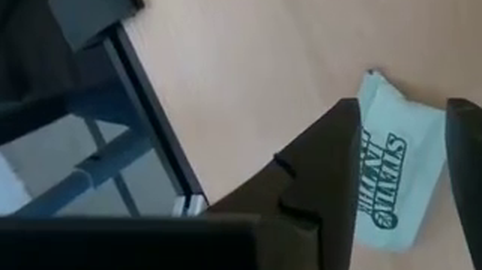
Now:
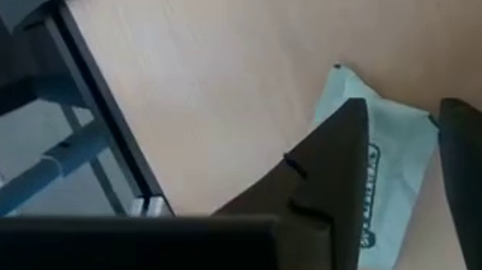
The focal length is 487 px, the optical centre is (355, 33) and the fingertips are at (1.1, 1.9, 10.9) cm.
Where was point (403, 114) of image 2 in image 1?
[423, 112]
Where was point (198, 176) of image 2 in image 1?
[236, 173]
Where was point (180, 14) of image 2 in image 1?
[222, 33]
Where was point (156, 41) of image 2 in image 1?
[200, 56]
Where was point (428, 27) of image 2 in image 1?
[432, 42]
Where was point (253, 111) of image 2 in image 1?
[283, 114]
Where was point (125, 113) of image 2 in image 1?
[170, 119]
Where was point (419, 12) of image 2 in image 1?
[423, 30]
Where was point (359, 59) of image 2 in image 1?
[384, 66]
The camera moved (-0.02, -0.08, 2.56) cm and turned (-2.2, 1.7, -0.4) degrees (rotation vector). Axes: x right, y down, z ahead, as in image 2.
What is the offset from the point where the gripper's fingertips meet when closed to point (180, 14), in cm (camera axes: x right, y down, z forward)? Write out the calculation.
Same point in image 1: (222, 33)
Lens distortion: small
Without the rotation = (222, 33) rotated by (2.2, -1.7, 0.4) degrees = (206, 13)
Disparity in x = 206 − 180 = 26 px
Pixels from centre = 206 − 355 = -149 px
Depth = (focal length × move right − pixels from centre × move ahead) ÷ disparity = (487 × (-0.02) − (-149) × 2.56) ÷ 26 = (-9.74 − (-381.44)) ÷ 26 = 371.7 ÷ 26 = 14.3 cm
Right of the camera = (x − centre x) × depth ÷ focal length = (180 − 355) × 14.3 ÷ 487 = -5.1 cm
Down from the camera = (y − centre y) × depth ÷ focal length = (14 − 33) × 14.3 ÷ 487 = -0.6 cm
Offset = (right, down, depth) − fingertips = (-5.1, -0.6, 14.3) − (1.1, 1.9, 10.9) = (-6.2, -2.5, 3.4) cm
Between the fingers? no
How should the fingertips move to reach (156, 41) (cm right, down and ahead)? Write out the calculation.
Same point in image 1: (200, 56)
Lens distortion: small
Without the rotation = (200, 56) rotated by (2.2, -1.7, 0.4) degrees = (184, 36)
Disparity in x = 184 − 156 = 28 px
Pixels from centre = 184 − 355 = -171 px
Depth = (focal length × move right − pixels from centre × move ahead) ÷ disparity = (487 × (-0.02) − (-171) × 2.56) ÷ 28 = (-9.74 − (-437.76)) ÷ 28 = 428.02 ÷ 28 = 15.3 cm
Right of the camera = (x − centre x) × depth ÷ focal length = (156 − 355) × 15.3 ÷ 487 = -6.3 cm
Down from the camera = (y − centre y) × depth ÷ focal length = (41 − 33) × 15.3 ÷ 487 = 0.3 cm
Offset = (right, down, depth) − fingertips = (-6.3, 0.3, 15.3) − (1.1, 1.9, 10.9) = (-7.4, -1.6, 4.4) cm
Between the fingers? no
